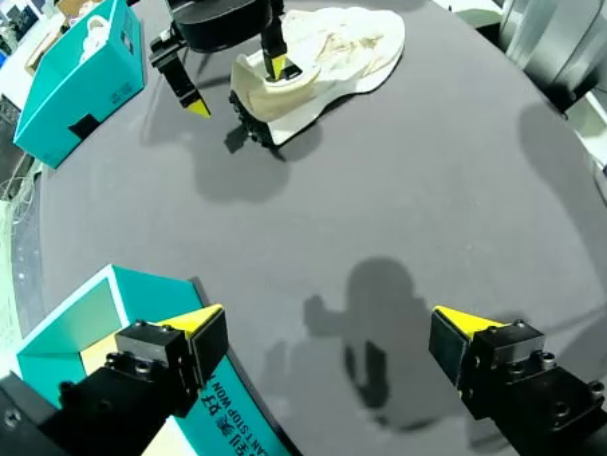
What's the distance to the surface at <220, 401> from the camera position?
Approximately 9.0 inches.
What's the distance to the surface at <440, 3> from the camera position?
Approximately 26.0 inches.
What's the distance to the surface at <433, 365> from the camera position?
Approximately 10.4 inches.
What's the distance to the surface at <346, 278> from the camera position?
Approximately 12.0 inches.
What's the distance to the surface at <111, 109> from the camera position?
Approximately 17.3 inches.
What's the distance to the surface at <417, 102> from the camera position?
Approximately 13.5 inches.
